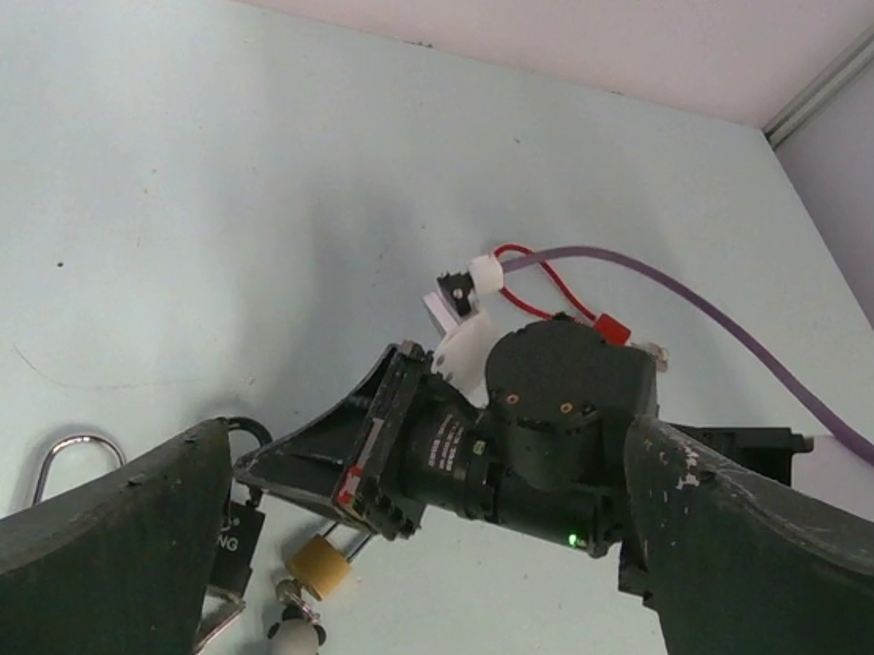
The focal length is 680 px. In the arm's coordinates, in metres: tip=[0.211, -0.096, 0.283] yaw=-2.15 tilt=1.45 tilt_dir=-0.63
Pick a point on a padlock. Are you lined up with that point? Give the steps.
Padlock: at (319, 565)
Spot straight below the gripper: (233, 640)
Error right in the image ≈ 0.041 m
Error up in the image ≈ 0.041 m
Image right, in the arm's axes = (cos(yaw), sin(yaw)) = (cos(-2.15), sin(-2.15)) = (-0.547, -0.837)
Image up, in the arm's axes = (-sin(yaw), cos(yaw)) = (0.837, -0.547)
Move = error right * image right + error up * image up = 0.041 * (-0.547, -0.837) + 0.041 * (0.837, -0.547) = (0.012, -0.057) m
New position = tip + move = (0.211, -0.096) + (0.012, -0.057) = (0.223, -0.153) m
Distance to move = sqrt(0.012^2 + (-0.057)^2) = 0.058 m
Lined up (within 0.02 m)? 0.058 >= 0.02, so no
